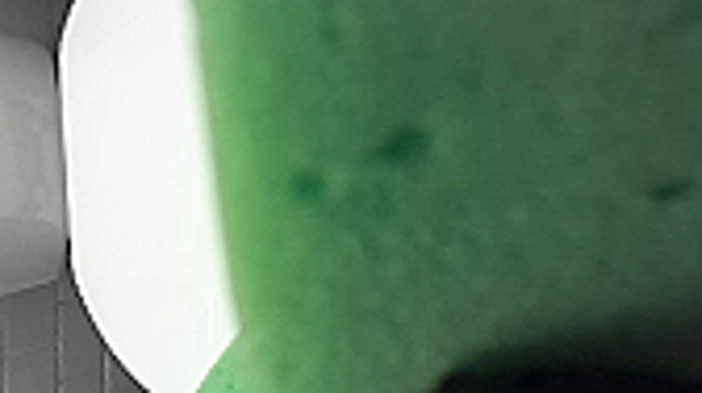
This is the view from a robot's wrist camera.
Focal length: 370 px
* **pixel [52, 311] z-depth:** 68.3 cm
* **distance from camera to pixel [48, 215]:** 47.9 cm
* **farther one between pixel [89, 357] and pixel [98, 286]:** pixel [89, 357]
